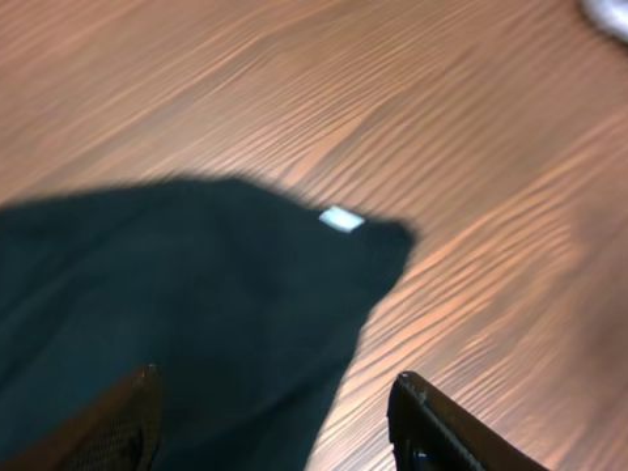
How far is the surface at (327, 331) from where the picture was taken in centimeters?
=> 30.5 centimeters
Find which of the surface at (489, 436) and the surface at (164, 234) lies farther from the camera.
=> the surface at (164, 234)
Does the surface at (84, 29) or the surface at (514, 71) sit farther from the camera?
=> the surface at (514, 71)
